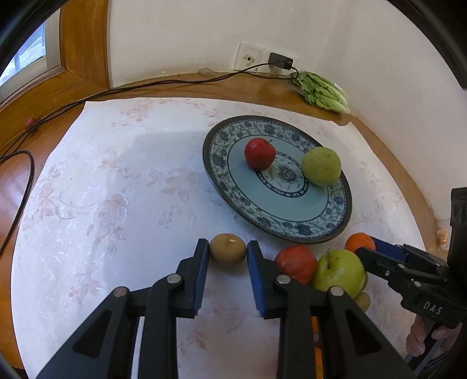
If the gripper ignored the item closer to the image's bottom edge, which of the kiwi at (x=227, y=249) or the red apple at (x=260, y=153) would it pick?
the red apple
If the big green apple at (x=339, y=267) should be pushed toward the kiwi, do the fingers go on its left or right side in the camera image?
right
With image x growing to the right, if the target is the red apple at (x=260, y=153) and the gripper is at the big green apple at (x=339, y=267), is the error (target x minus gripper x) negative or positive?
negative
